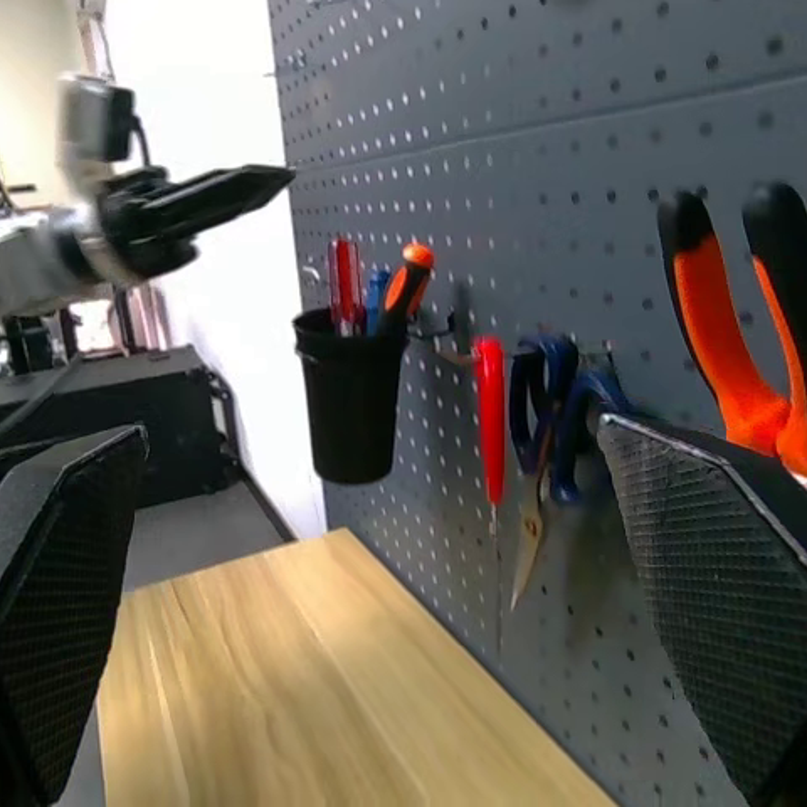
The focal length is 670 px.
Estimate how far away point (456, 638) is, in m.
0.57
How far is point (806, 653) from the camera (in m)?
0.06
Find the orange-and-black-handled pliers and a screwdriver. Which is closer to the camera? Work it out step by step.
Orange-and-black-handled pliers: pixel (806, 429), depth ≈ 19.0 cm
Screwdriver: pixel (407, 286), depth ≈ 42.1 cm
Depths: 19.0 < 42.1
Closer to the camera: orange-and-black-handled pliers
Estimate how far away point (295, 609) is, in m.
0.61
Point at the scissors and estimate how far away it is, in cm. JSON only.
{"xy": [552, 379], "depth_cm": 31.5}
